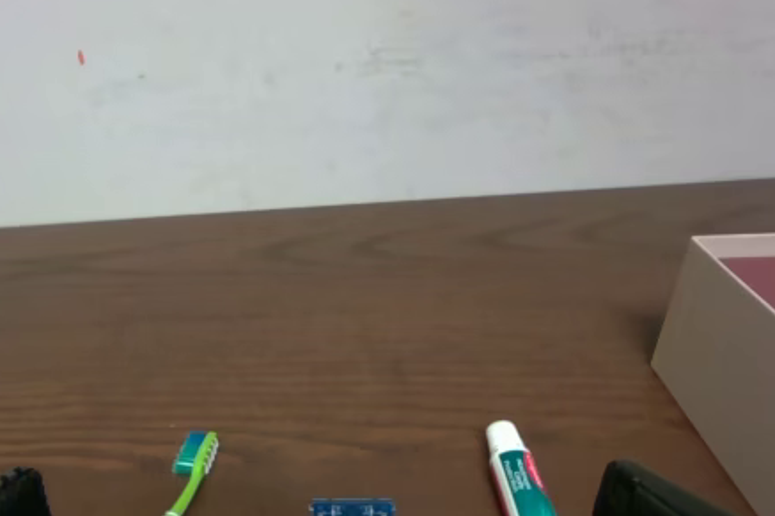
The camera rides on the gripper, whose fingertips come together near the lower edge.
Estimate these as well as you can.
Which way and how far, horizontally and vertically, to line the fingers up with the blue razor? Move 22 mm right and 148 mm down to align with the blue razor.
After a 60 mm push forward along its pointing axis, is the end effector still shy of the blue razor? yes
Would moving the gripper 80 mm in its pointing direction leave it still before the toothbrush at 199,449? yes
lateral delta fingertips to the toothbrush at 199,449 Roughly 59 mm left for the toothbrush at 199,449.
